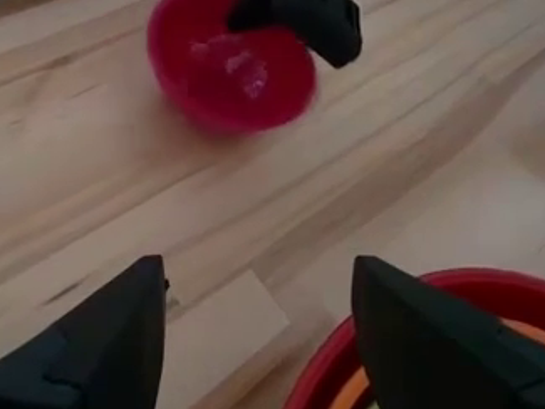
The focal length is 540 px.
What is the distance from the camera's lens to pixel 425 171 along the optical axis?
1.423ft

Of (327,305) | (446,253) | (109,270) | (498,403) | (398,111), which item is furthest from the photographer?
(398,111)

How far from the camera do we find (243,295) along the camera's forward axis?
330 millimetres

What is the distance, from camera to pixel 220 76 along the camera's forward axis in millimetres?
359

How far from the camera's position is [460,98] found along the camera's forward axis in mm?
489

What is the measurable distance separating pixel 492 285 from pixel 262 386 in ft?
0.441

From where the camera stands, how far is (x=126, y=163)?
0.338 m

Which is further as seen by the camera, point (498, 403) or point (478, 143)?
point (478, 143)

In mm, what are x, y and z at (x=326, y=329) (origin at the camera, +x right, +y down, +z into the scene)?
(32, 77, 343)

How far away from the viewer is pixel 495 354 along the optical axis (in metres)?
0.070

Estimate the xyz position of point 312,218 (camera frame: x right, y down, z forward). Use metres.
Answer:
(0.026, 0.010, 0.375)

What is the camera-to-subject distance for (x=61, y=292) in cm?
29.0

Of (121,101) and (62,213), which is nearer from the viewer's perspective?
(62,213)

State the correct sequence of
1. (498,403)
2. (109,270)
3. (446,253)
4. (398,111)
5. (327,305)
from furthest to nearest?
(398,111), (446,253), (327,305), (109,270), (498,403)

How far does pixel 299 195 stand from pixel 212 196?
6.3 cm

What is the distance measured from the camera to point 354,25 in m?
0.296

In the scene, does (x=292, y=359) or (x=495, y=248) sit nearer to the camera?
(x=292, y=359)

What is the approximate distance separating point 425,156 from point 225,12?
0.194 m

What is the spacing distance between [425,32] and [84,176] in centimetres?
34.8

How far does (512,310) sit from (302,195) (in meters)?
0.153

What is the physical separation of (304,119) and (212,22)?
3.95 inches

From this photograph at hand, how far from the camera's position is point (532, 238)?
1.461 ft

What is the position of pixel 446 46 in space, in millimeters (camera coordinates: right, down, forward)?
(159, -147, 515)
